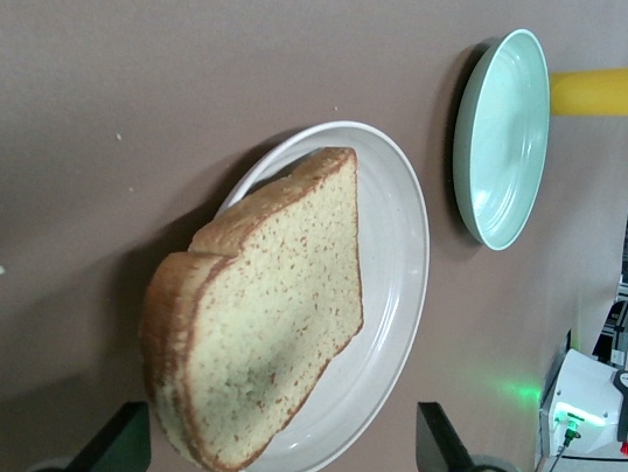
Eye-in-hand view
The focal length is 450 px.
Could you estimate how far the plate located at (504,106) is from the fingertips of the gripper (centimeters)?
38.9 cm

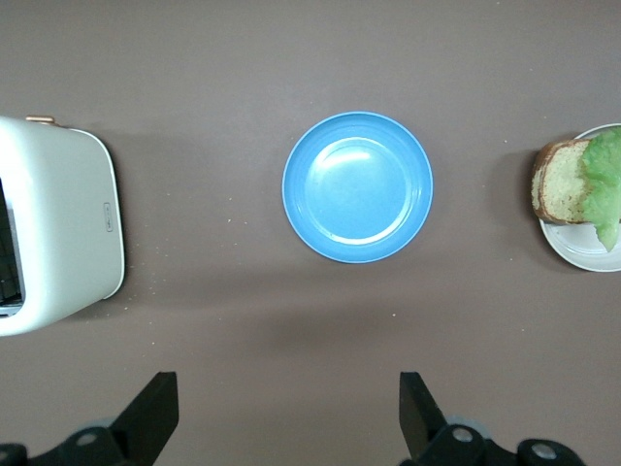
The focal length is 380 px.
Could you estimate how far the white toaster located at (61,235) is from the fingertips of the gripper (centimeters)?
34.6 cm

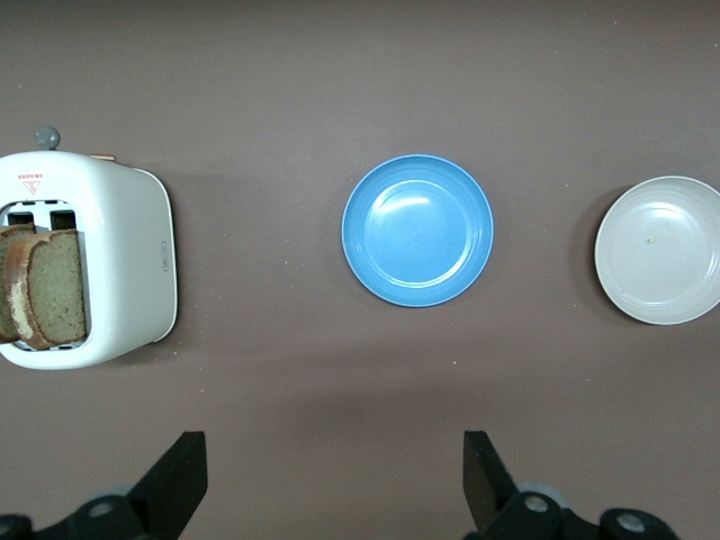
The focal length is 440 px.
Could you estimate how far the blue plate located at (419,216) is from the fingertips of the gripper (centimeters)?
44.9 cm

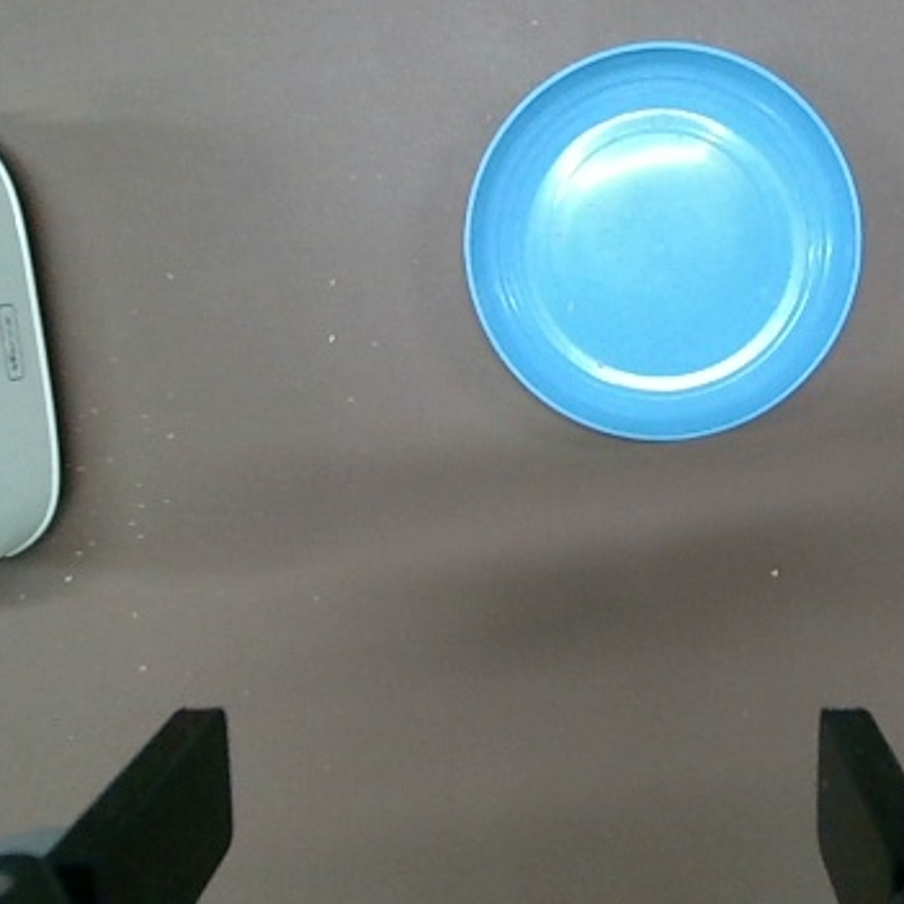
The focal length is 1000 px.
Could you estimate how far the blue plate located at (665,217) is from the fingertips of the gripper (centimeters)?
37.5 cm

